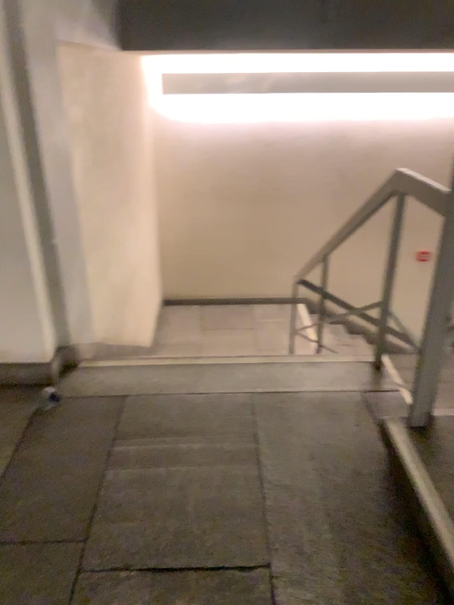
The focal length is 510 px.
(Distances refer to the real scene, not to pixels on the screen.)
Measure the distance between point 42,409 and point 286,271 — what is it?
200cm

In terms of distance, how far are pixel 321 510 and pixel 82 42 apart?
2200 mm

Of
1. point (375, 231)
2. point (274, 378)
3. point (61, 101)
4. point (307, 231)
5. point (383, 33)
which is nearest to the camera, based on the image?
point (61, 101)

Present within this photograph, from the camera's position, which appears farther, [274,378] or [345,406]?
[274,378]

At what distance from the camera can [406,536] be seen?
1.55m

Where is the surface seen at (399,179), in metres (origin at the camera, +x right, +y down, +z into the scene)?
(0.75, -0.50, 2.19)

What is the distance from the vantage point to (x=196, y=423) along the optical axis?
2080 mm

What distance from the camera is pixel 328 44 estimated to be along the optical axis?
4012 millimetres

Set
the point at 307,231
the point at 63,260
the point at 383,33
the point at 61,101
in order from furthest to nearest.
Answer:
the point at 383,33 → the point at 307,231 → the point at 63,260 → the point at 61,101

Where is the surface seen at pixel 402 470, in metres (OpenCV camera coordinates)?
(0.60, 0.60, 1.73)

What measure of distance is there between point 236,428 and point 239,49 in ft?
10.5

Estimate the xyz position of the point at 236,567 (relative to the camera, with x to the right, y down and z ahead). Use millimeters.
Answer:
(30, 785, 1465)

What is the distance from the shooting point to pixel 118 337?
342 cm

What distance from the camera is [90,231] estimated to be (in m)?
2.45

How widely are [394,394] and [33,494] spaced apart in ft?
5.01

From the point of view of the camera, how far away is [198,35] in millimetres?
3844

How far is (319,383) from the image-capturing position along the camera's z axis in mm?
2348

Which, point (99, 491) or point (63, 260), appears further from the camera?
point (63, 260)

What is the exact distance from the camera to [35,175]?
210cm

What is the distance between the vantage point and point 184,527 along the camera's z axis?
1595 millimetres

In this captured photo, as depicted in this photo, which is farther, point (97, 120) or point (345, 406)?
point (97, 120)

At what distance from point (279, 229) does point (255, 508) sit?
222cm

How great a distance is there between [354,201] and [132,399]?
1576 millimetres
